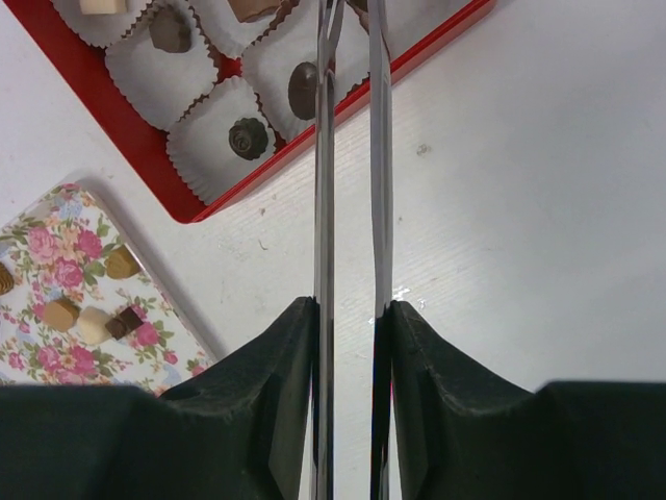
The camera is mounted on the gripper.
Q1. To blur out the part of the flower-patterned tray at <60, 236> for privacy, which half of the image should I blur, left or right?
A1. left

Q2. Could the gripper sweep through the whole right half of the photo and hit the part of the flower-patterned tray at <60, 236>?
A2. no

